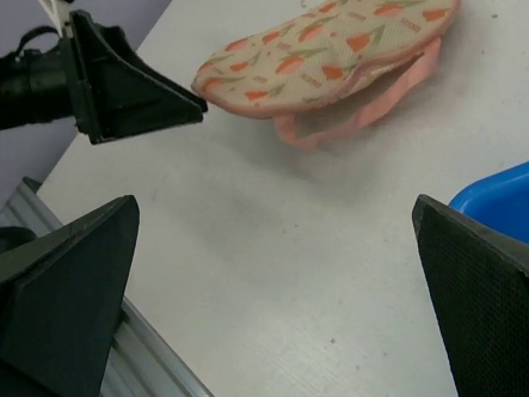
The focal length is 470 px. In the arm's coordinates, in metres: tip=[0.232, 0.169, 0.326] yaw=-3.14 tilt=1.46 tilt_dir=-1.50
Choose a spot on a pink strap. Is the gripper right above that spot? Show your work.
Pink strap: at (363, 117)
Where the gripper would land: (470, 330)
Gap right in the picture ≈ -0.058 m
Gap up in the picture ≈ 0.207 m
Picture right, in the arm's axes = (cos(yaw), sin(yaw)) = (cos(-3.14), sin(-3.14)) = (-1.000, -0.002)
Picture up, in the arm's axes = (-sin(yaw), cos(yaw)) = (0.002, -1.000)
Move = gap right × picture right + gap up × picture up = -0.058 × (-1.000, -0.002) + 0.207 × (0.002, -1.000) = (0.058, -0.207) m
Target = tip + move = (0.232, 0.169) + (0.058, -0.207) = (0.290, -0.038) m
Distance to move = √(0.058² + (-0.207)²) = 0.215 m
Lined up (within 0.02 m)? 0.215 ≥ 0.02, so no
